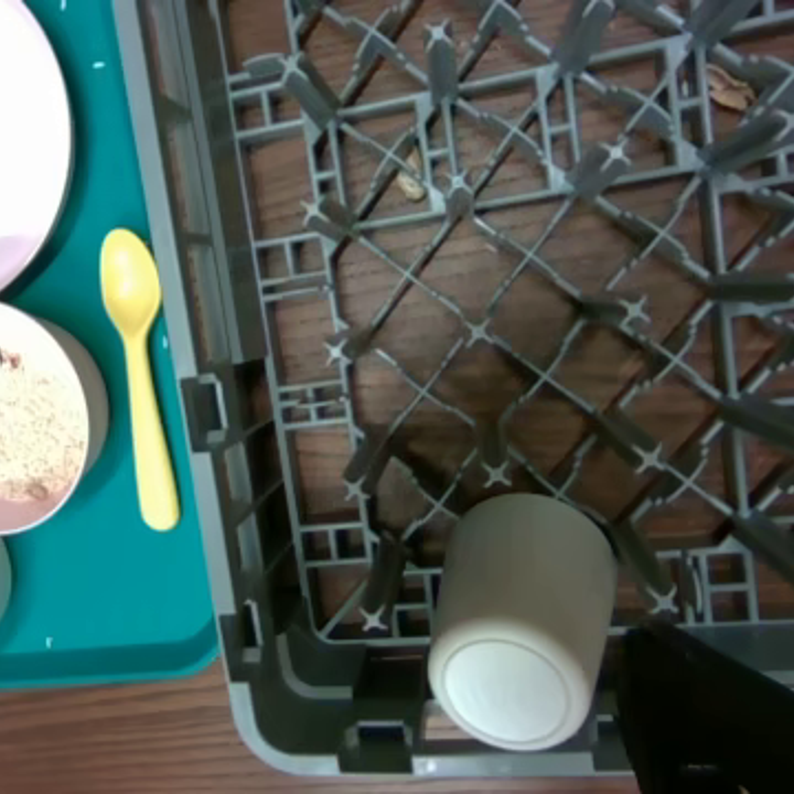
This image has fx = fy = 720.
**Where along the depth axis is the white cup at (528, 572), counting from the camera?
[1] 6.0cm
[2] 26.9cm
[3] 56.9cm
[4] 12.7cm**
2

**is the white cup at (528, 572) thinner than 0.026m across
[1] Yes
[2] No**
2

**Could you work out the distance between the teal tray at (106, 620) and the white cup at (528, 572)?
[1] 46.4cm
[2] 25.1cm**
2

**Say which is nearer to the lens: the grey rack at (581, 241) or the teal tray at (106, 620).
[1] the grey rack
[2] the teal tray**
1

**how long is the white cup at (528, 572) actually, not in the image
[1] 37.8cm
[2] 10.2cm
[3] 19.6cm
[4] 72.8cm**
2

